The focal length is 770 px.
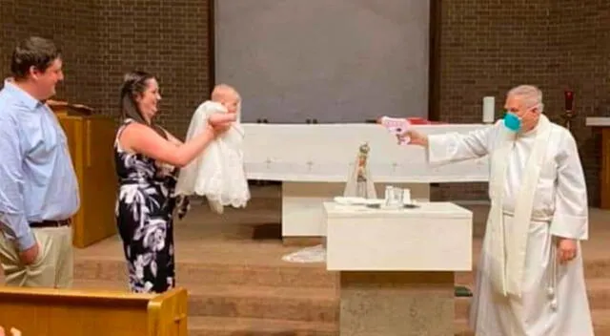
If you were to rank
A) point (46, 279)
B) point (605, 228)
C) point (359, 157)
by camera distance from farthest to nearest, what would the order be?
1. point (605, 228)
2. point (359, 157)
3. point (46, 279)

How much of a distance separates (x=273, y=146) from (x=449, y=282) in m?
2.24

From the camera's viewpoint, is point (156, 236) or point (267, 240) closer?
point (156, 236)

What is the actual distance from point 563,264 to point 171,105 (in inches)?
238

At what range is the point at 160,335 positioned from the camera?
6.48 ft

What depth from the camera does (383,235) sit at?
9.68 ft

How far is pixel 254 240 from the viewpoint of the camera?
559 cm

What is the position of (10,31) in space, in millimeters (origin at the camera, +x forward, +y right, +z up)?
(7098, -2728, 1256)

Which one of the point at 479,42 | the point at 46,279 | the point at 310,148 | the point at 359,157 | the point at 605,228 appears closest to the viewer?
the point at 46,279

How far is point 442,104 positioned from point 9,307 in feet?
22.8

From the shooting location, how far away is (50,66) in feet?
8.02

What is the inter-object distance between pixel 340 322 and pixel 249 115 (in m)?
6.02

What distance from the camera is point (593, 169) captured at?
809 cm

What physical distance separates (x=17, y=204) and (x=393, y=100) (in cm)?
675

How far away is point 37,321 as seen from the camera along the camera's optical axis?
208 centimetres

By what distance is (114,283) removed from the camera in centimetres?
471

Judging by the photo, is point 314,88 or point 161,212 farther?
point 314,88

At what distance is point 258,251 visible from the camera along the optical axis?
5.10 m

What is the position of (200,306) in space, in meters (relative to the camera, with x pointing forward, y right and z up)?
(4.31, -0.59, -0.78)

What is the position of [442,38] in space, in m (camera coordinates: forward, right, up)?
(8.53, 1.53, 1.44)

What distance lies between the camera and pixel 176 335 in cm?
207

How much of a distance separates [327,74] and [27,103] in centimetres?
658
